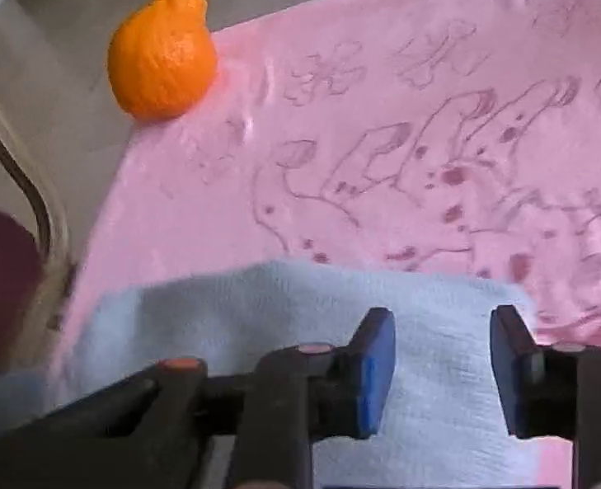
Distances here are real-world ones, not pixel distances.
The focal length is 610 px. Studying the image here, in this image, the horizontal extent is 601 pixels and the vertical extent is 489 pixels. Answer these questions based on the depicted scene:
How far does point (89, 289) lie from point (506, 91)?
0.327 m

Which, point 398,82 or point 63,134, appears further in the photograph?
point 63,134

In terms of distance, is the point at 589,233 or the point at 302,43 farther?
the point at 302,43

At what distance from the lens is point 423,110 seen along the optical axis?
0.378 m

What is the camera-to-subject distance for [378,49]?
43.7cm

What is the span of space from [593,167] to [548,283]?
0.071 m

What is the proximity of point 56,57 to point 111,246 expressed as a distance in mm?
1822

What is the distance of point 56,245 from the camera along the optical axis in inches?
19.96

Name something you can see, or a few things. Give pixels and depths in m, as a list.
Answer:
- pink patterned blanket (597, 134): 0.301 m

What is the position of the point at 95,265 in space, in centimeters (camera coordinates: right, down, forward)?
(-16.0, 1.9, 46.0)

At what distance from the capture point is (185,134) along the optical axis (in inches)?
19.61

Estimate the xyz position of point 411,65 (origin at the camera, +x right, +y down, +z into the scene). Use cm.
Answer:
(7.5, -12.3, 40.7)

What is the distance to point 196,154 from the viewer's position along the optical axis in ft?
1.546

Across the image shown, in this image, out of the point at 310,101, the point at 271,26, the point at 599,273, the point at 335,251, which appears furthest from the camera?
the point at 271,26

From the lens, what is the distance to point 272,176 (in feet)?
1.351

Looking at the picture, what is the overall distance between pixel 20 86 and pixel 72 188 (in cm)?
92.7

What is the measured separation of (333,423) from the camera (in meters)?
0.097

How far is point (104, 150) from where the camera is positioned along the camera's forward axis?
1.414 metres
